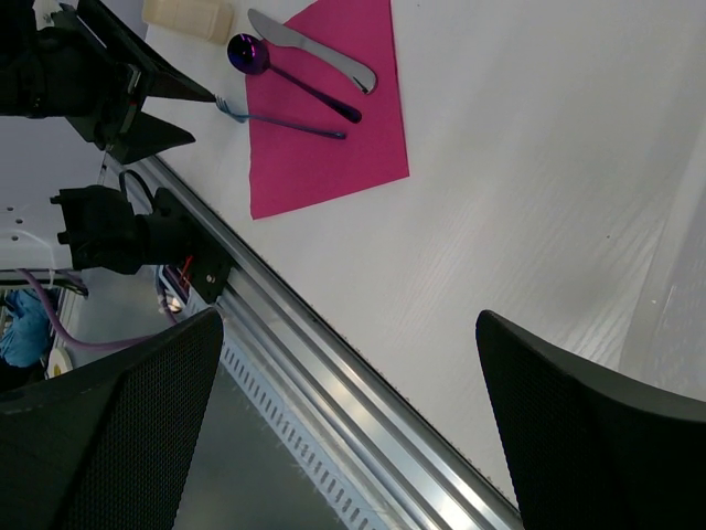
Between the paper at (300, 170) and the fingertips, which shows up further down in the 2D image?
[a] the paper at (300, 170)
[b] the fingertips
b
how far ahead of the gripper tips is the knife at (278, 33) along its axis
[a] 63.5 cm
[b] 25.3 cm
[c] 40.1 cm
c
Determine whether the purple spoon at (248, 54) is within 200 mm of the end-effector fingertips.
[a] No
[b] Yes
a
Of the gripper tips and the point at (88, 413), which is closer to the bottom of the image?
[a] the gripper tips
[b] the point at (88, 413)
b
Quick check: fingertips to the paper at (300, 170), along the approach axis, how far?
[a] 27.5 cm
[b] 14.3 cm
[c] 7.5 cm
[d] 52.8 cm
a
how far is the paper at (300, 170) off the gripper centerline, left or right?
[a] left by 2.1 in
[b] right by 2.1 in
a
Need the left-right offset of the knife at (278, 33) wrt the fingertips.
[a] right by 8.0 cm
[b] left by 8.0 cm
b
